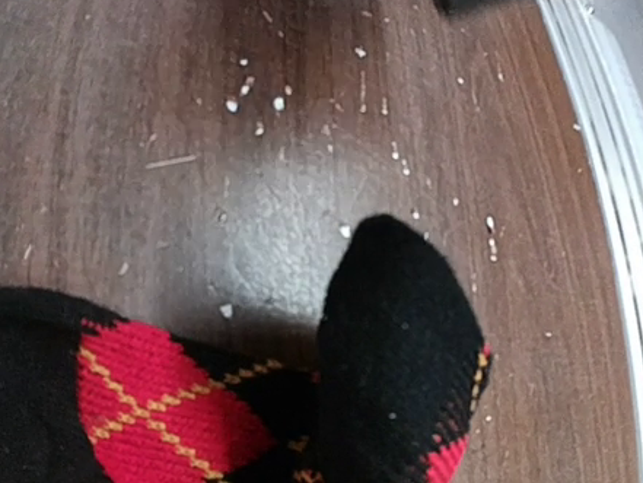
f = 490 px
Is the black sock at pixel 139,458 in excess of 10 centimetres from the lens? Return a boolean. False
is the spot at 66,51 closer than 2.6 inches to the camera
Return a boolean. False
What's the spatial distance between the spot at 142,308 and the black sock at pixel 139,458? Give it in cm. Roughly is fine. 3 centimetres
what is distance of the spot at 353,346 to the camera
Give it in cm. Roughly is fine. 8 centimetres
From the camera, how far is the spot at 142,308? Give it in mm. 100 millimetres
